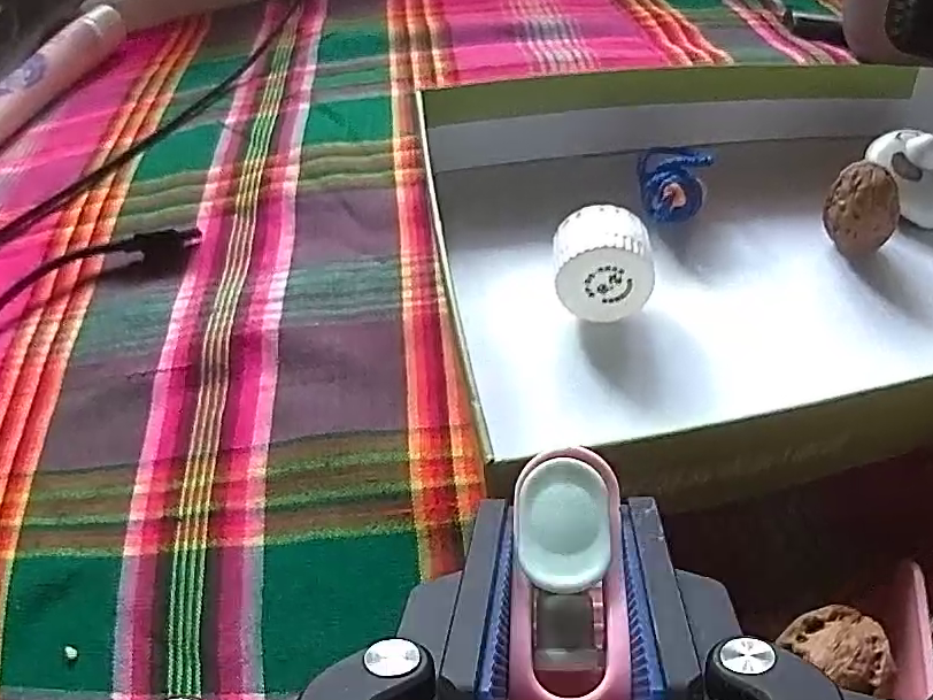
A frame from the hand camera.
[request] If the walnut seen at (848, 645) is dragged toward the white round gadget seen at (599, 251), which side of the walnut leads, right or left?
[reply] left
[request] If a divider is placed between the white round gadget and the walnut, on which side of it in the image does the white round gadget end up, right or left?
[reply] left
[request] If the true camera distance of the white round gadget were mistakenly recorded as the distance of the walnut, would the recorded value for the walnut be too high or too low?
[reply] too high
